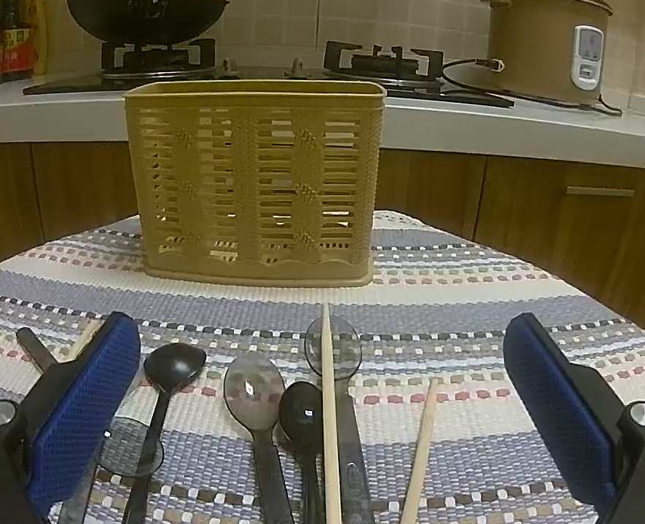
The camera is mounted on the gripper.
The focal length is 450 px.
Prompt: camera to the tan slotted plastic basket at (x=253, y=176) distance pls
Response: 0.303 metres.

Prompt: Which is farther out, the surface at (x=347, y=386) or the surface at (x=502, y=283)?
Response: The surface at (x=502, y=283).

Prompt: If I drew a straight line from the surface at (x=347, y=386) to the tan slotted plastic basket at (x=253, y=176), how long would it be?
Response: 0.153 metres.

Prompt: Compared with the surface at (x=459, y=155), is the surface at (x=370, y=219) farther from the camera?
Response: No.

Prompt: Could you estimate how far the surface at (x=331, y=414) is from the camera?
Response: 0.220 metres.

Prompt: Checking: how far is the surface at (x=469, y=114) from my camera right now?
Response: 0.494 metres.

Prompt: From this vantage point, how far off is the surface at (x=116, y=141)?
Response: 0.478 metres.

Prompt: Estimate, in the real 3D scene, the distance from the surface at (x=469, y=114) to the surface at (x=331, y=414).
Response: 0.409 metres.

